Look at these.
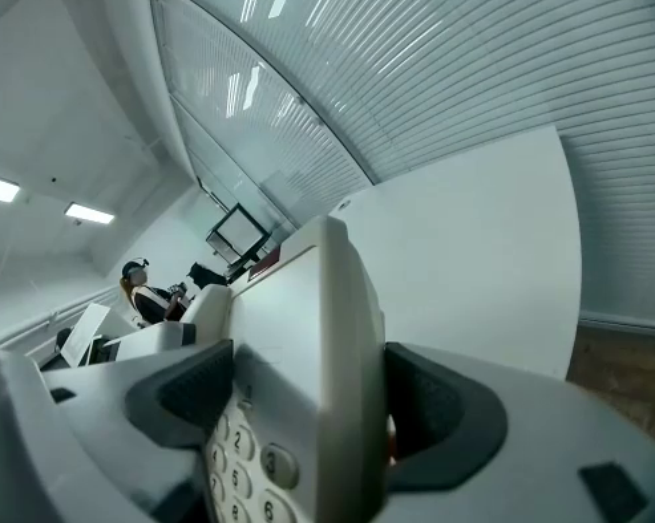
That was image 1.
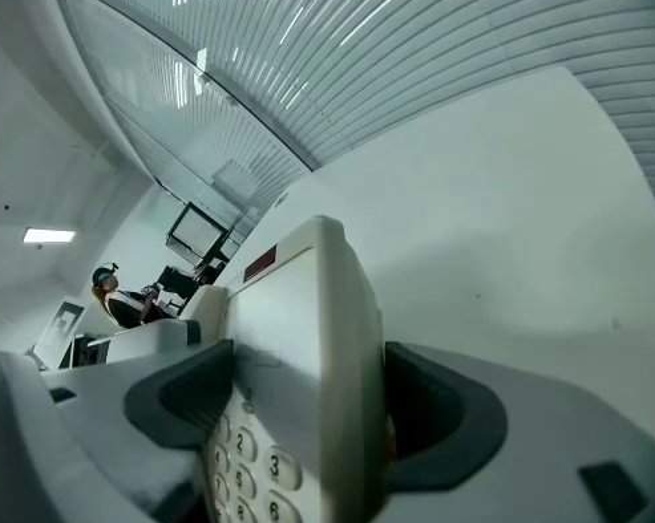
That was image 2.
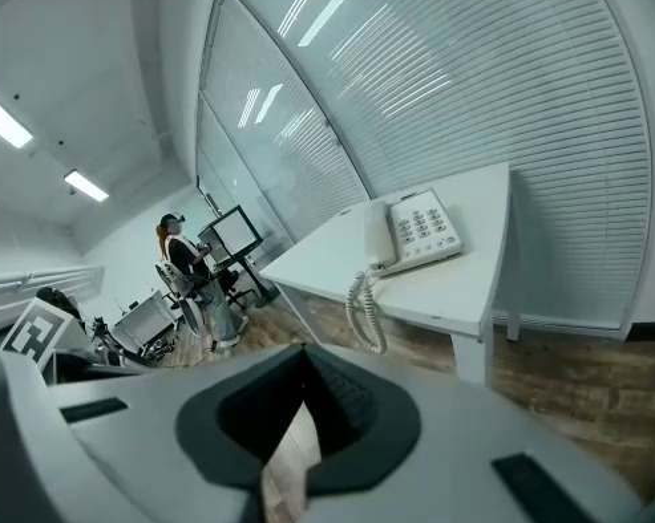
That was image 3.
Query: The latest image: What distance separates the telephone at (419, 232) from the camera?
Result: Maybe 34.5 cm.
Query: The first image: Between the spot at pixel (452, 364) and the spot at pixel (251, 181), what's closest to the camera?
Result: The spot at pixel (452, 364) is nearer.
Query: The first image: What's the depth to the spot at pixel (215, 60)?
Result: Estimated at 60.5 cm.
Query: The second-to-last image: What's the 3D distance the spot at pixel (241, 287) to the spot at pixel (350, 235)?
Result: ~17.3 cm
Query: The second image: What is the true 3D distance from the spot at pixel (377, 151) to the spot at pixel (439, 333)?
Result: Roughly 34.3 cm in a straight line.
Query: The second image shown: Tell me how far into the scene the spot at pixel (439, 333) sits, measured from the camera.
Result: That's 11.7 cm.
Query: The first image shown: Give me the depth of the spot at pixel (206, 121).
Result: Estimated at 117.9 cm.
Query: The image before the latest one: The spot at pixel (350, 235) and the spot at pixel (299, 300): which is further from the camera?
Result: Farther: the spot at pixel (350, 235)
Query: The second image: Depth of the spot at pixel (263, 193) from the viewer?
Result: 97.8 cm, roughly.
